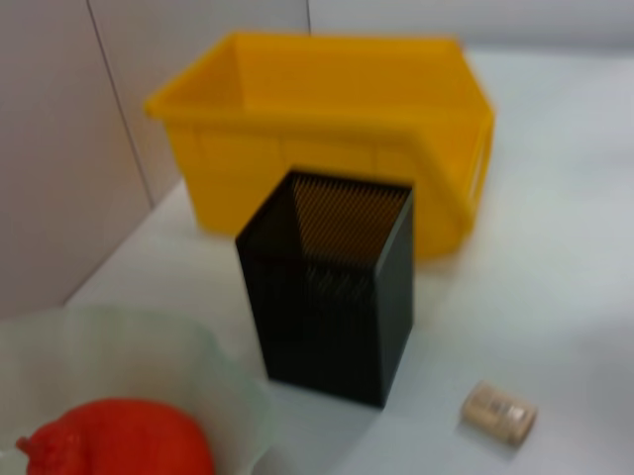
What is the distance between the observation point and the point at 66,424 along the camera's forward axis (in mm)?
270

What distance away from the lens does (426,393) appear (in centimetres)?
33.9

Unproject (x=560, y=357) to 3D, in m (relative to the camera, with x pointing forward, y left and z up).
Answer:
(0.350, -0.143, -0.068)

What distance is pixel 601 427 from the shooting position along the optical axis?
1.023ft

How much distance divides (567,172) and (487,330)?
7.78 inches

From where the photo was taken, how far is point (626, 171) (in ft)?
1.615

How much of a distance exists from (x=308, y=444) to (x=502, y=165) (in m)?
0.309

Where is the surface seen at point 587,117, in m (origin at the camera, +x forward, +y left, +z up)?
(0.569, -0.259, 0.115)

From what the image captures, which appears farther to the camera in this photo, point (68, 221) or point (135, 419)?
point (68, 221)

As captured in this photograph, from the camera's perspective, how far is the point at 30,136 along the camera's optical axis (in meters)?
0.382

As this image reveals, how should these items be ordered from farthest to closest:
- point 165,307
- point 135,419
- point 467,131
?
point 467,131
point 165,307
point 135,419

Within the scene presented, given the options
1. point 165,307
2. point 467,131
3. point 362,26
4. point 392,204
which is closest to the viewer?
point 392,204

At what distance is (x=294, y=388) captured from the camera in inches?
13.81

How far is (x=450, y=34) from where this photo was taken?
0.763 metres

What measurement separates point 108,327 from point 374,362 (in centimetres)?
15.1

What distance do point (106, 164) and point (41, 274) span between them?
9.6 centimetres

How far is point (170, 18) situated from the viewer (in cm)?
50.4

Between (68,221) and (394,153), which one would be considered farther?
(68,221)

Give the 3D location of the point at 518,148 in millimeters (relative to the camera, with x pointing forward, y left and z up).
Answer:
(537, -184, 81)

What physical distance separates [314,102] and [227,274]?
0.167m

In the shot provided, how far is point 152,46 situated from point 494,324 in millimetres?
336

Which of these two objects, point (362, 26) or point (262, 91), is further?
point (362, 26)

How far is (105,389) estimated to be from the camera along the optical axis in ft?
1.120
